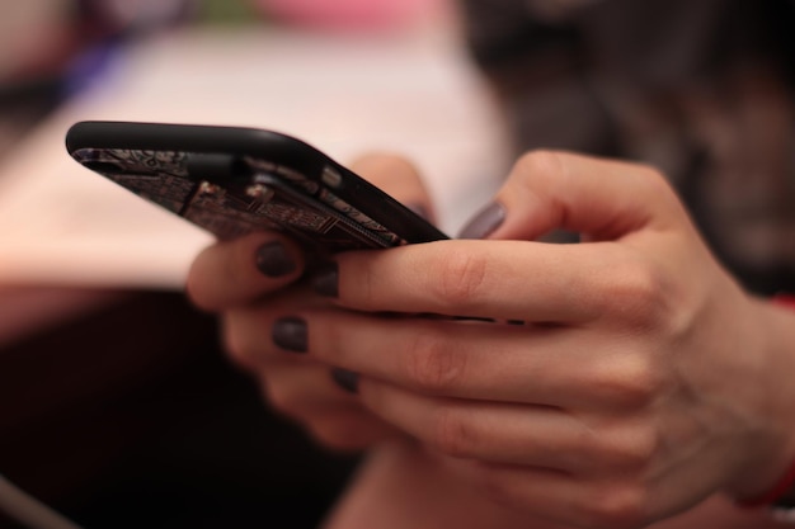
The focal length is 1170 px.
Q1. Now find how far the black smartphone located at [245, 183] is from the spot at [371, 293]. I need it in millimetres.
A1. Estimated: 59 millimetres.

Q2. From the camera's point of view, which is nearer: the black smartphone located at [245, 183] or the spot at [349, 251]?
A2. the black smartphone located at [245, 183]

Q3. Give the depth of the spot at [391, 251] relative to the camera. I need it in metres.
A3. The depth is 0.339 metres.

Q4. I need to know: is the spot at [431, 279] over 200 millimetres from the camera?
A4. yes

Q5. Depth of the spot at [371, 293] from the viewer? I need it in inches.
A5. It's about 13.5 inches away.

